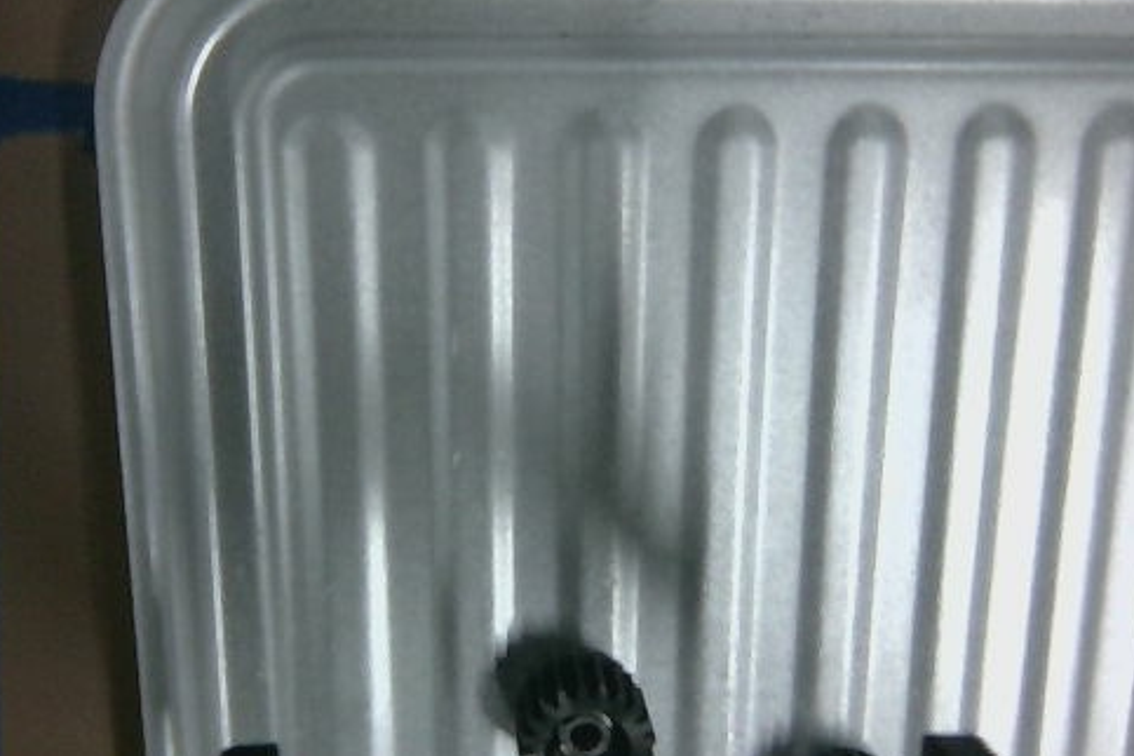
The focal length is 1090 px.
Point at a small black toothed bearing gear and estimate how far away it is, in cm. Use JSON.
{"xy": [585, 733], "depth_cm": 18.1}
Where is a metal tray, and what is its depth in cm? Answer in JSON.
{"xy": [736, 294], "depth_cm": 17.4}
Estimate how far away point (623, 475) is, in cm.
17.9
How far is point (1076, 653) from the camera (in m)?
0.19
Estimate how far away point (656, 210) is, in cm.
17.0
